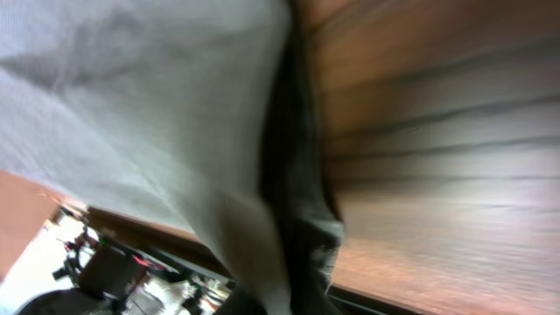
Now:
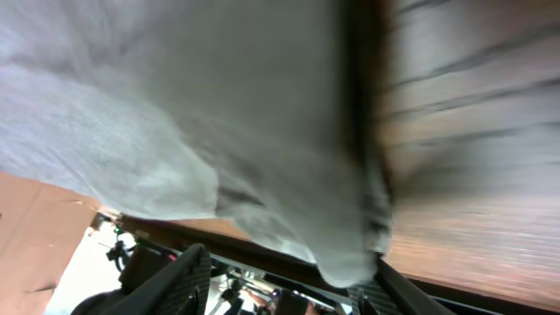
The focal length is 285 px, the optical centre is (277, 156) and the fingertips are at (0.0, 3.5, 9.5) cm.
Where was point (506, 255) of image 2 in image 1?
[428, 276]
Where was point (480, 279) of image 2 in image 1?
[415, 297]
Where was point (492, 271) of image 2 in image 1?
[422, 291]
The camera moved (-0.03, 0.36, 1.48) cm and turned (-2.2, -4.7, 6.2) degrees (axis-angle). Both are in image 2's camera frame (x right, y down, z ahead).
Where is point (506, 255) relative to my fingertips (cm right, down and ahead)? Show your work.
In image 1: (428, 276)
Lens distortion: small
Corrected for the turn = (428, 276) rotated by (2.2, 4.7, -6.2) degrees = (469, 250)
Shift in x = 469 - 506 = -37 px
Pixels from centre = 469 - 277 = 192 px
Depth = (focal length · move right - pixels from centre · move ahead) / shift = (285 · (-0.03) - 192 · 1.48) / (-37) = (-8.55 - 284.16) / (-37) = -292.71 / (-37) = 7.9 cm
Right of the camera = (x - centre x) · depth / focal length = (506 - 277) · 7.9 / 285 = 6.3 cm
Down from the camera = (y - centre y) · depth / focal length = (255 - 156) · 7.9 / 285 = 2.7 cm
From the fingertips = (right, down, depth) - fingertips = (6.3, 2.7, 7.9) - (0.0, 3.5, 9.5) = (6.3, -0.8, -1.6) cm
If I closed now, would that point be between the fingertips? no
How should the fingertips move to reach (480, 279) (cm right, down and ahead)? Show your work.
In image 1: (415, 297)
Lens distortion: small
Corrected for the turn = (415, 297) rotated by (2.2, 4.7, -6.2) degrees = (457, 272)
Shift in x = 457 - 480 = -23 px
Pixels from centre = 457 - 277 = 180 px
Depth = (focal length · move right - pixels from centre · move ahead) / shift = (285 · (-0.03) - 180 · 1.48) / (-23) = (-8.55 - 266.4) / (-23) = -274.95 / (-23) = 12.0 cm
Right of the camera ≈ 8.7 cm
Down from the camera ≈ 5.3 cm
From the fingertips = (right, down, depth) - fingertips = (8.7, 5.3, 12.0) - (0.0, 3.5, 9.5) = (8.7, 1.8, 2.5) cm
If I closed now, would that point be between the fingertips? no
